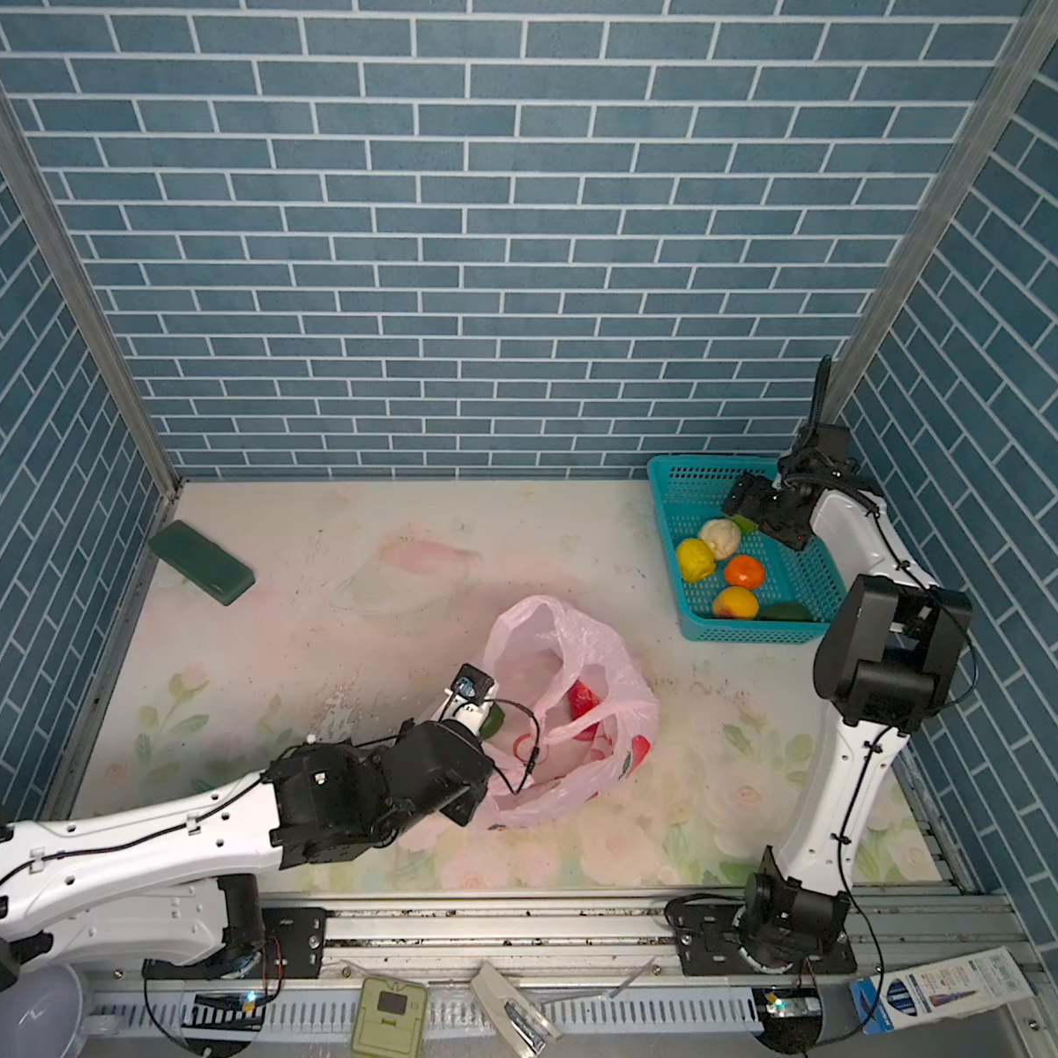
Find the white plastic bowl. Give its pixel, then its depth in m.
(44, 999), 0.709 m
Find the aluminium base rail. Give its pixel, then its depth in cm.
(368, 935), 76.4 cm
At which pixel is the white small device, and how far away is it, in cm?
(501, 999), 69.8 cm
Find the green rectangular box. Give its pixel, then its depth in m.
(197, 560), 1.110 m
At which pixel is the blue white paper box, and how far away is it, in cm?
(986, 979), 71.8 cm
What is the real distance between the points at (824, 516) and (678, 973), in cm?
54.8
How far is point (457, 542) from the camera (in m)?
1.158
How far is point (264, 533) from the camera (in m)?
1.152
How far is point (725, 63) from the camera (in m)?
0.760
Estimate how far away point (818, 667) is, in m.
0.634
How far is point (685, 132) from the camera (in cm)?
81.7
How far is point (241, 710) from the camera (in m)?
0.942
